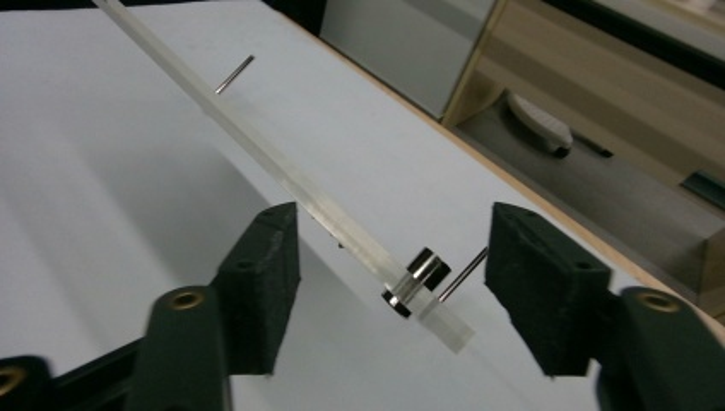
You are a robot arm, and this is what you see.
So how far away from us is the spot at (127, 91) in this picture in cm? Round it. 38 centimetres
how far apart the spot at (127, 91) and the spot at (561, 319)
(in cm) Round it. 44 centimetres
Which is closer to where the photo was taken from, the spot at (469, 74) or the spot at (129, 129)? the spot at (129, 129)
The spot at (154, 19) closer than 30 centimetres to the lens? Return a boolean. false
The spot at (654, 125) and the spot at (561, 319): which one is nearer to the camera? the spot at (561, 319)
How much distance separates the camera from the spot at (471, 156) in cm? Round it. 46 centimetres
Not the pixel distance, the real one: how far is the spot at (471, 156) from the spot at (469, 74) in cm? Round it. 110 centimetres
